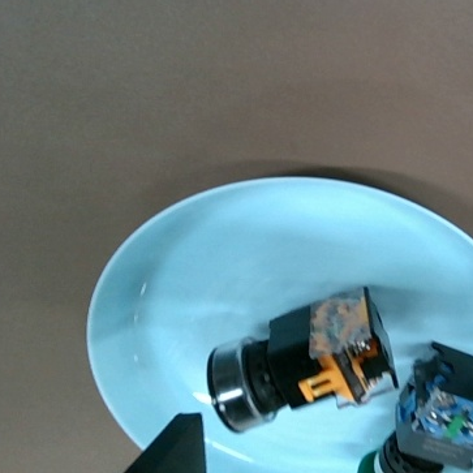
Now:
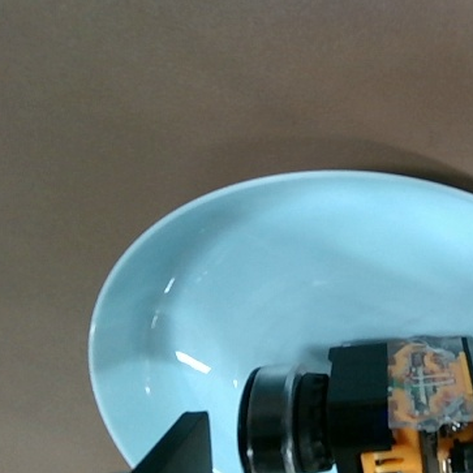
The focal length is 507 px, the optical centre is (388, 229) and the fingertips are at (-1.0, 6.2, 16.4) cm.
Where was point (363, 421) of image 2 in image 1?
[294, 359]
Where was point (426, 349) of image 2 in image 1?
[339, 302]
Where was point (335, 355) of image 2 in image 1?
[273, 324]
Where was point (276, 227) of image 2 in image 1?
[208, 234]
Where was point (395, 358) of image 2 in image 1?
[316, 314]
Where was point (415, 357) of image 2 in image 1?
[330, 309]
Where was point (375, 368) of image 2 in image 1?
[301, 323]
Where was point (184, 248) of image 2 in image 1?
[146, 260]
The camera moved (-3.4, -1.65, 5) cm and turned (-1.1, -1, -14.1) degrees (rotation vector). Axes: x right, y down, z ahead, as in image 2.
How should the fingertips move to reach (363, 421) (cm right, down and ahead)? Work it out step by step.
In image 1: (294, 359)
Lens distortion: small
Without the rotation = (294, 359) rotated by (1.1, 1, 14.1) degrees = (276, 323)
Parallax in y = 323 - 421 = -98 px
Pixels from centre = 323 - 229 = 94 px
Depth = (focal length * move down - pixels from centre * move ahead) / parallax = (507 * (-1.65) - 94 * 5) / (-98) = (-836.55 - 470) / (-98) = -1306.55 / (-98) = 13.3 cm
Right of the camera = (x - centre x) * depth / focal length = (363 - 388) * 13.3 / 507 = -0.7 cm
Down from the camera = (y - centre y) * depth / focal length = (421 - 229) * 13.3 / 507 = 5.0 cm
From the fingertips = (right, down, depth) - fingertips = (-0.7, 5.0, 13.3) - (-1.0, 6.2, 16.4) = (0.3, -1.2, -3.1) cm
Is that point where the fingertips would close? maybe
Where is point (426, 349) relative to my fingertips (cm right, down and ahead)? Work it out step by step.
In image 1: (339, 302)
Lens distortion: small
Without the rotation = (339, 302) rotated by (1.1, 1, 14.1) degrees = (333, 279)
Parallax in x = 333 - 426 = -93 px
Pixels from centre = 333 - 388 = -55 px
Depth = (focal length * move right - pixels from centre * move ahead) / parallax = (507 * (-3.4) - (-55) * 5) / (-93) = (-1723.8 - (-275)) / (-93) = -1448.8 / (-93) = 15.6 cm
Right of the camera = (x - centre x) * depth / focal length = (426 - 388) * 15.6 / 507 = 1.2 cm
Down from the camera = (y - centre y) * depth / focal length = (349 - 229) * 15.6 / 507 = 3.7 cm
From the fingertips = (right, down, depth) - fingertips = (1.2, 3.7, 15.6) - (-1.0, 6.2, 16.4) = (2.2, -2.5, -0.8) cm
Is that point where the fingertips would close? no
